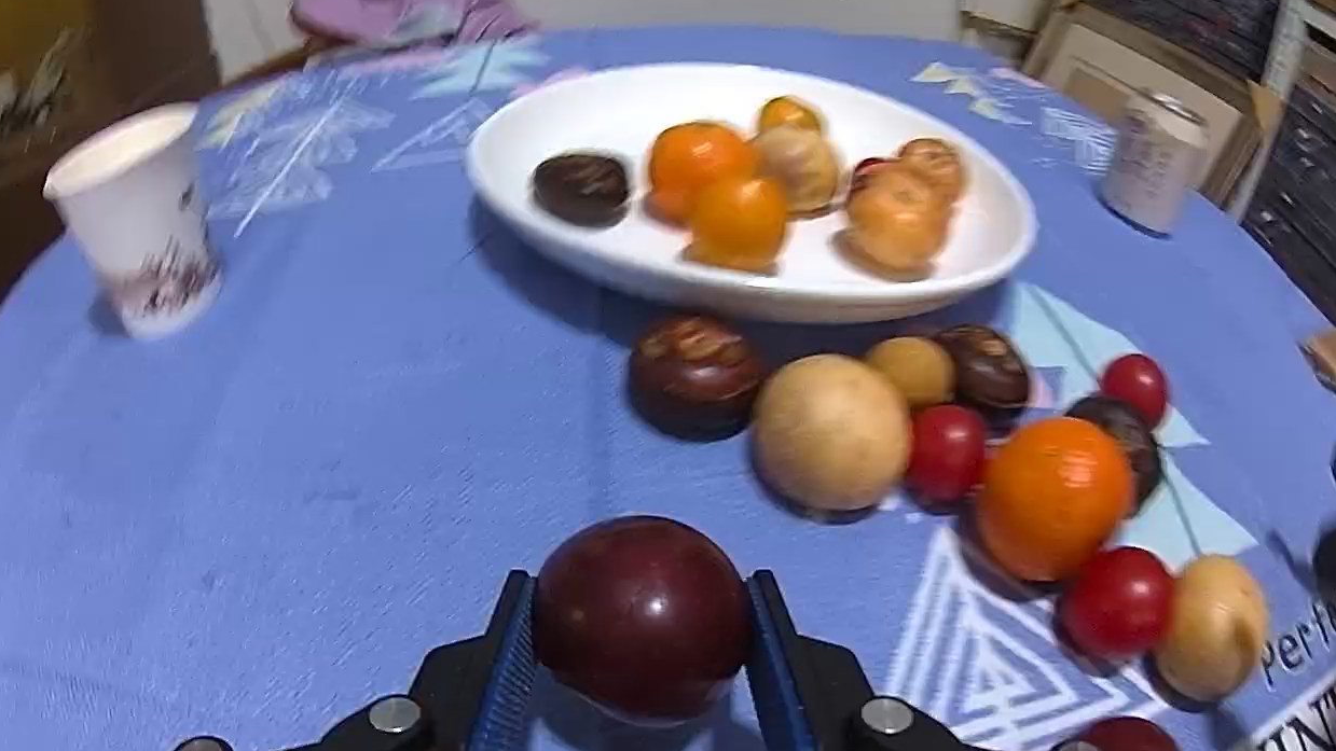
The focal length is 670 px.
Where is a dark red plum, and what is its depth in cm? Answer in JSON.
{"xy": [644, 619], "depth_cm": 9.9}
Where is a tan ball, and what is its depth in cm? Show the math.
Location: (827, 430)
Edges: (831, 353), (831, 516)
Size in the image = 516 - 353 = 163 px
Actual size ~ 4.4 cm
Depth = focal length * actual size / size in the image = 670 * 4.4 / 163 = 18.1 cm
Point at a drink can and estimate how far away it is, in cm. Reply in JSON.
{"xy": [1151, 161], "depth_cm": 30.3}
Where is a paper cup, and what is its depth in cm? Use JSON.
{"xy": [137, 220], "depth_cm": 19.6}
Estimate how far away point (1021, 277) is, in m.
0.273
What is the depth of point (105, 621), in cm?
14.0
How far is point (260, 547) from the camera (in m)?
0.164
